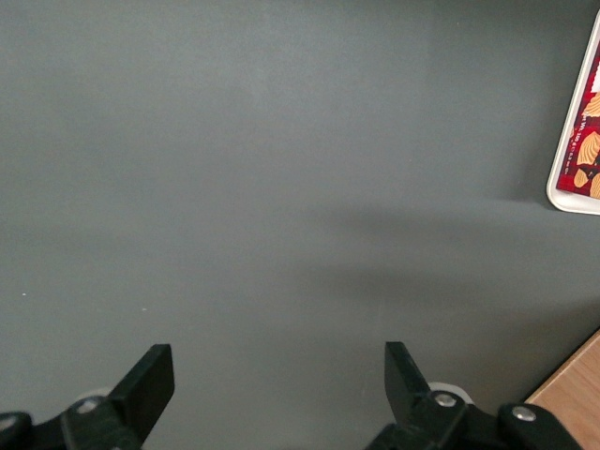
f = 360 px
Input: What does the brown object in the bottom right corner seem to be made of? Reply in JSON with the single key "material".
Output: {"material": "wood"}
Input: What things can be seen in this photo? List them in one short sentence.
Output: There are two black gripper fingers, a grey surface, a white tray holding a red patterned item, and a brown wood-like object.
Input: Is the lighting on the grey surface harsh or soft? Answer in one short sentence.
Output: The lighting is soft and rather dim, with blurry shadows on the surface.
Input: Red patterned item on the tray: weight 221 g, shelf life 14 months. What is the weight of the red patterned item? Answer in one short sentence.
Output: The red patterned item weighs 221 g.
Input: For this image, determine the depth of the spot at pixel 585,247.
Output: About 50.8 centimeters
Input: Which is nearest the camera out of the box at 585,141 and the spot at pixel 416,428?
Output: The spot at pixel 416,428
